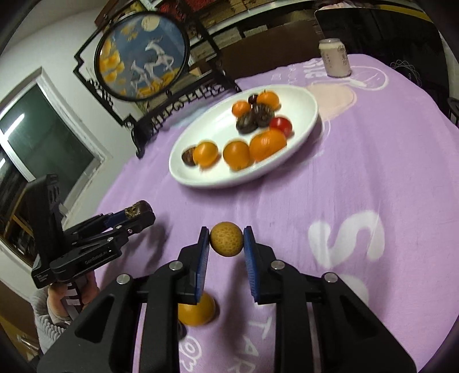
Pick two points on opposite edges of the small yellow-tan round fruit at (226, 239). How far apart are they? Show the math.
Physical size ≈ 2.5 cm
Opposite edges: (226, 221), (227, 257)
Size in the image = √((227 - 226)² + (257 - 221)²) = 36 px
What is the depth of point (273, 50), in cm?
80.3
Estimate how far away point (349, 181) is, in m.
0.143
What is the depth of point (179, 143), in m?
0.327
